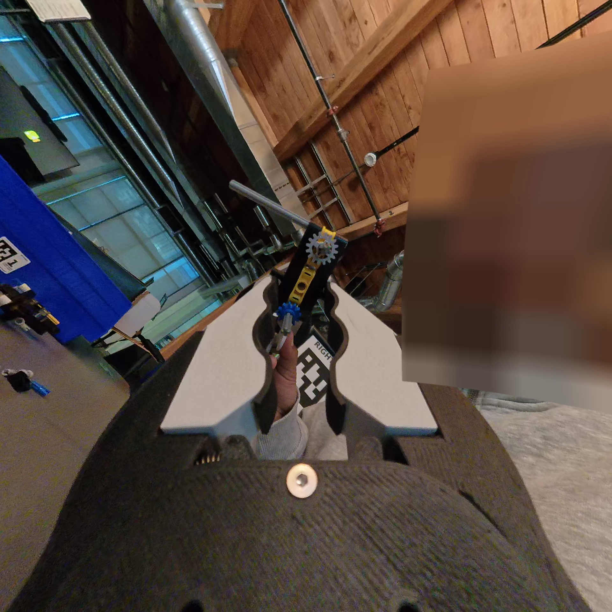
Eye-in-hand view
### For this image, determine the depth of the point at 111,11.
11.4 ft

### Which is the closer of the two, the point at 182,115 or the point at 89,448?
the point at 89,448

### Which is more close to camera, the point at 500,422 or the point at 166,120?
the point at 500,422

### Quick one: depth of the point at 9,28?
14.4 ft

